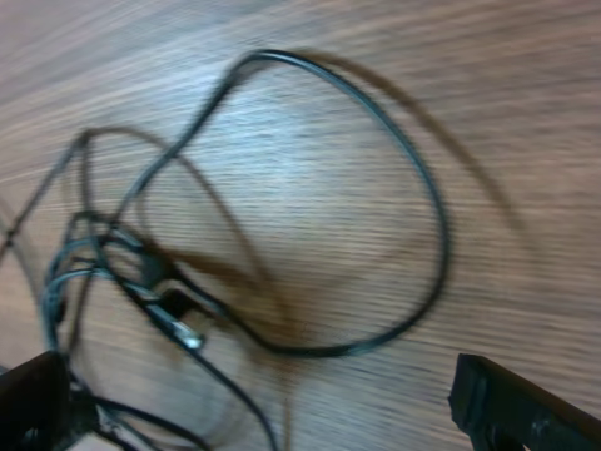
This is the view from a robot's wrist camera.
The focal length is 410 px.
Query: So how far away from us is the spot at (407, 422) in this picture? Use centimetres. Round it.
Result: ~15 centimetres
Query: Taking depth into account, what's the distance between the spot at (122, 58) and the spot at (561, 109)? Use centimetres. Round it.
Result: ~17 centimetres
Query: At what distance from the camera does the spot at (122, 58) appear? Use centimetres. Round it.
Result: ~18 centimetres
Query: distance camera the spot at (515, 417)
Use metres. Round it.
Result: ~0.08 metres
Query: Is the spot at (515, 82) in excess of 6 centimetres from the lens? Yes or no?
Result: Yes
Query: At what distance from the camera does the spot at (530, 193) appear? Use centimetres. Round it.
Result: ~12 centimetres
